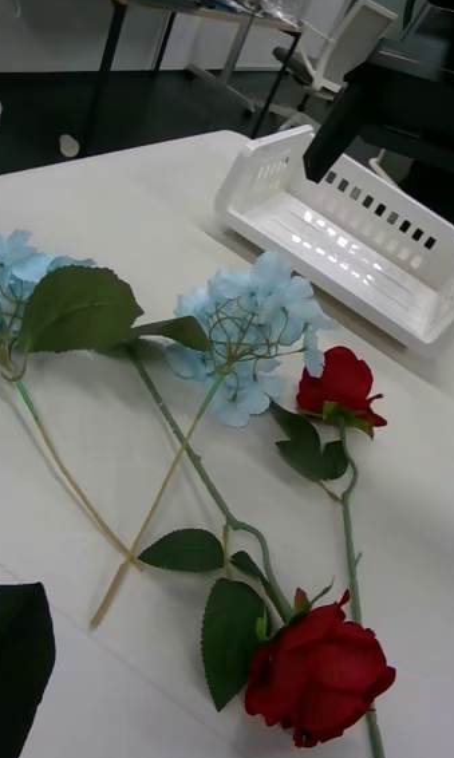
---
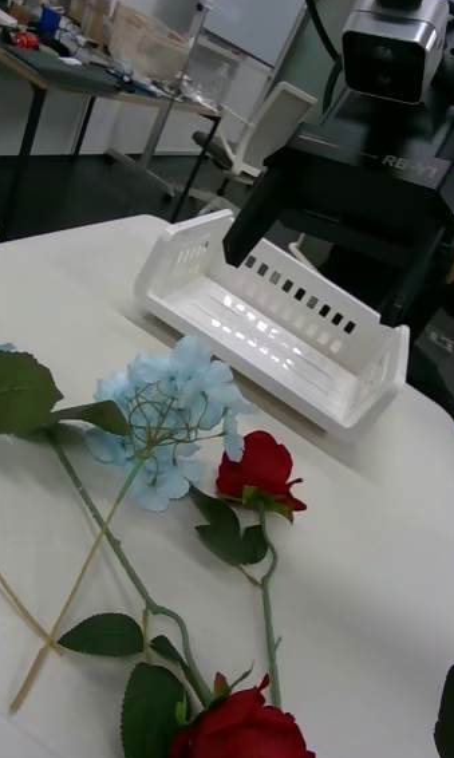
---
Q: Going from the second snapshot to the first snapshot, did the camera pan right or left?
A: Left
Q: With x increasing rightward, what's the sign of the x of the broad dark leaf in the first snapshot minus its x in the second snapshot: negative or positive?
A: Positive
